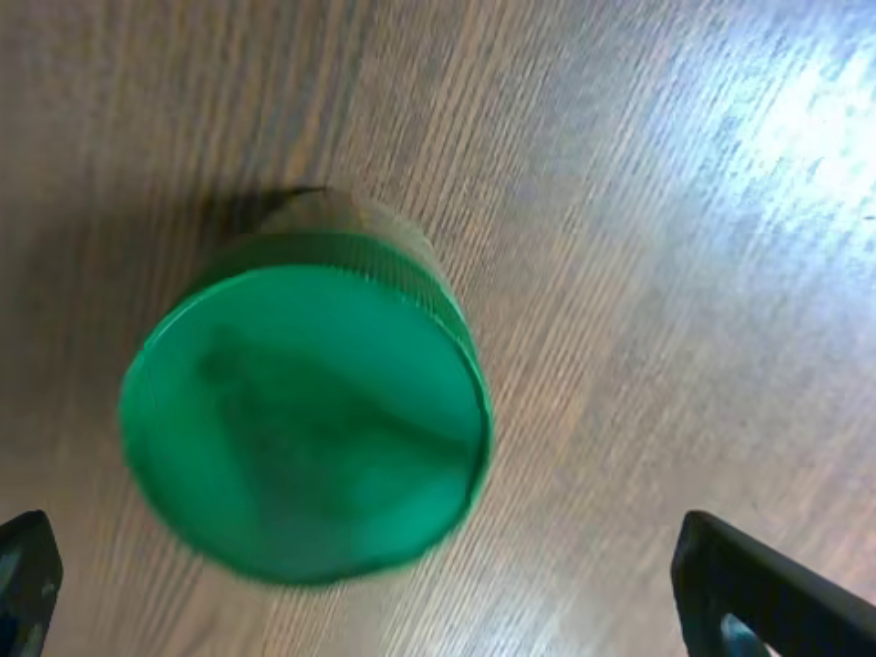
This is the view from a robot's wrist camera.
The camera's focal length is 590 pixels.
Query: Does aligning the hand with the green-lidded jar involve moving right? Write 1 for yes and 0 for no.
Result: 0
